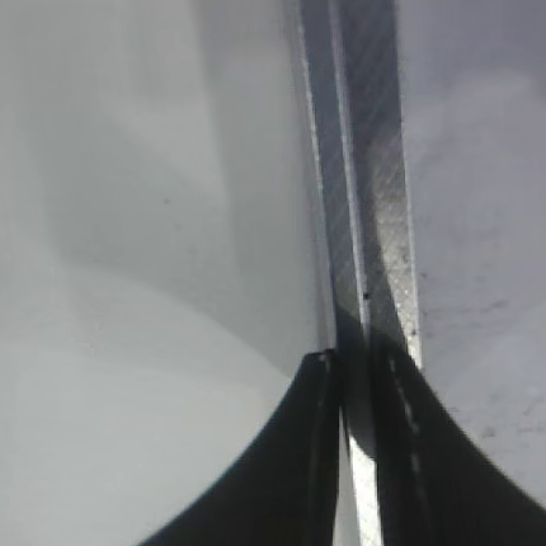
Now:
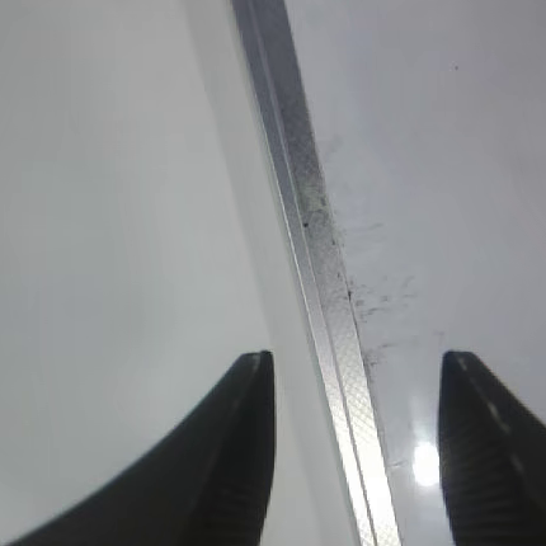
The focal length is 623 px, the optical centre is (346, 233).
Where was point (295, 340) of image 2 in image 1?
hidden
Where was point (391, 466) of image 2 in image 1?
out of view
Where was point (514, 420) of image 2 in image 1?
on the gripper
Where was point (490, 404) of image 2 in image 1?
on the gripper
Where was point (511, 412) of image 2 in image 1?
on the gripper
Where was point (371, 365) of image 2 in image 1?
hidden
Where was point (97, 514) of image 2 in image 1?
on the gripper
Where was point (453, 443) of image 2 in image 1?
on the gripper
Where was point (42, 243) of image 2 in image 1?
out of view
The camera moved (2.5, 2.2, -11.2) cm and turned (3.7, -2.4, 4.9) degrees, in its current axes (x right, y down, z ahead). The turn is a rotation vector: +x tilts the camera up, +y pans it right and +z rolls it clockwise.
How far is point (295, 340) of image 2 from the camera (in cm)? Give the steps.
In image 1: hidden, so can't triangulate
Estimated depth ≈ 24.5 cm
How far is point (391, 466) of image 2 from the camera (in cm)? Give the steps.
In image 1: out of view, so can't triangulate
Estimated depth ≈ 25.9 cm
